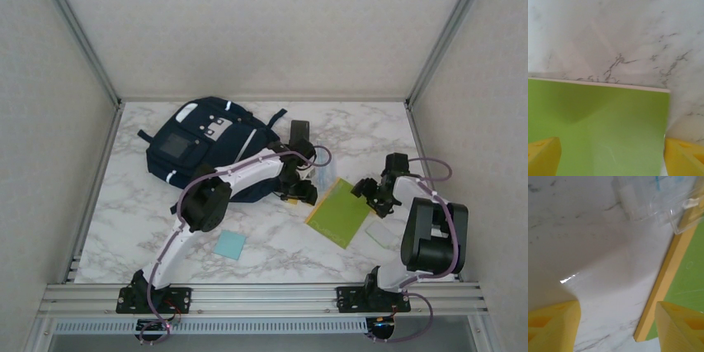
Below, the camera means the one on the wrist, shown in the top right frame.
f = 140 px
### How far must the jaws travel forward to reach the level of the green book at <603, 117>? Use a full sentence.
Along the gripper's pointing direction, the green book at <603, 117> lies ahead of the fingertips by 1 cm.

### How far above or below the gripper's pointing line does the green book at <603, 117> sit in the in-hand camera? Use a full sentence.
According to the wrist camera, the green book at <603, 117> sits relative to the claw's center line at 1 cm up.

